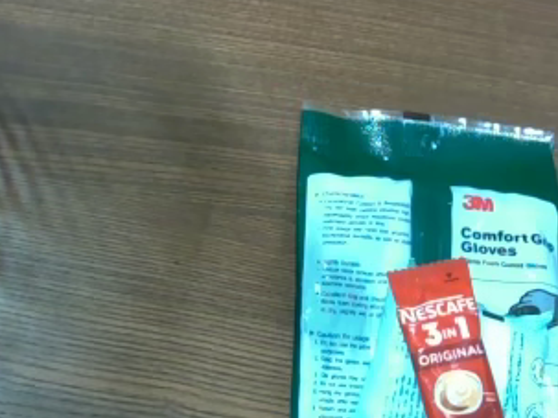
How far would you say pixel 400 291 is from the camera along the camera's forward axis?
236 millimetres

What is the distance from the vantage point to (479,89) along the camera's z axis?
0.339 metres

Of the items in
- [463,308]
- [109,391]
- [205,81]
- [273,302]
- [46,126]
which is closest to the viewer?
[463,308]

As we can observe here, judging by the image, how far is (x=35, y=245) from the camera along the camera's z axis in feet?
0.904

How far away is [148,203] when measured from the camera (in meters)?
0.290

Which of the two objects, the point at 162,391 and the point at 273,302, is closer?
the point at 162,391

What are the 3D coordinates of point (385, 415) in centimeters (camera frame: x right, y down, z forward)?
(4.2, 8.2, 23.4)

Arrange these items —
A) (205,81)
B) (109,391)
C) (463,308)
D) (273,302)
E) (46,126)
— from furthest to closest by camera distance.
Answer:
(205,81) > (46,126) > (273,302) > (109,391) > (463,308)

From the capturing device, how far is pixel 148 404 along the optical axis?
25.5 centimetres

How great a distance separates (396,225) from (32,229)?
0.563 feet

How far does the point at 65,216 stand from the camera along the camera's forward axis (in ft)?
0.927

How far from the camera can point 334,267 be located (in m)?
0.275

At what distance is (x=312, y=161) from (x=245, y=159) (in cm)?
3.3

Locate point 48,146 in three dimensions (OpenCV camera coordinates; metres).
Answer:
(-0.113, -0.031, 0.295)

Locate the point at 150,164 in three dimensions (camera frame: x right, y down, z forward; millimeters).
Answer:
(-64, -22, 298)

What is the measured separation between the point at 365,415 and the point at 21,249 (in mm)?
171

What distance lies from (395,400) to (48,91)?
225 millimetres

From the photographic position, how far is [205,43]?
1.077 feet

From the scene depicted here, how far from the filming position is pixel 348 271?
27.4 cm

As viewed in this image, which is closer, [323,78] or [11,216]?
[11,216]

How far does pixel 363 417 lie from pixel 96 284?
0.132 m

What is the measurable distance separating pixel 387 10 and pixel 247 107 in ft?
0.351

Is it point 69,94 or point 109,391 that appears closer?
point 109,391
